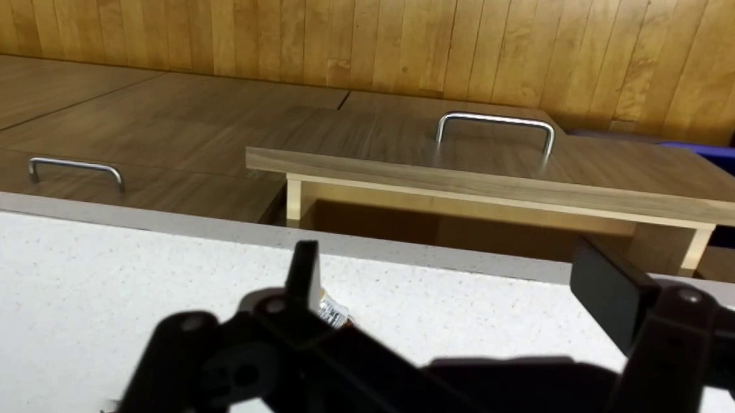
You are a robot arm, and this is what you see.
Prompt: How far is pixel column 732, row 52 from me, looking through this camera? (Unit: centimetres)
Response: 103.8

Prompt: How far is the wooden drawer at column 509, row 182 from me, looking through this camera? (Unit: centimetres)
Response: 38.6

Prompt: How far is pixel column 628, row 211 from me, looking through this camera? (Unit: centimetres)
Response: 38.6

Prompt: How far is pixel column 48, row 256 from me, looking through this camera? (Unit: centimetres)
Response: 40.8

